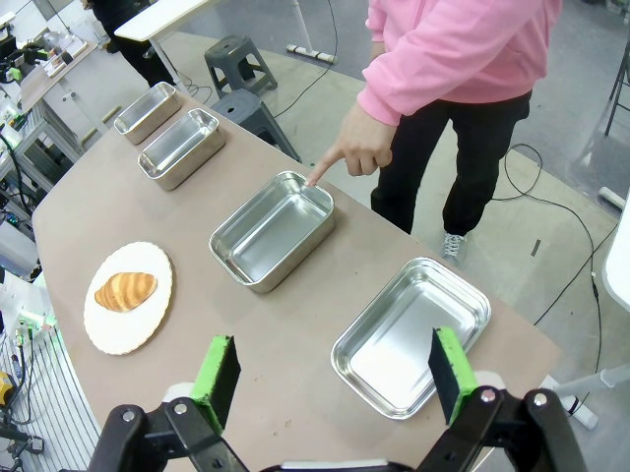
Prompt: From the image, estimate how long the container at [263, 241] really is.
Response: Best guess, 19.0cm.

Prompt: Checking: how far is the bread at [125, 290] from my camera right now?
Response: It's 56.3cm away.

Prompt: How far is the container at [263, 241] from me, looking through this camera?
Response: Close to 57.8cm.

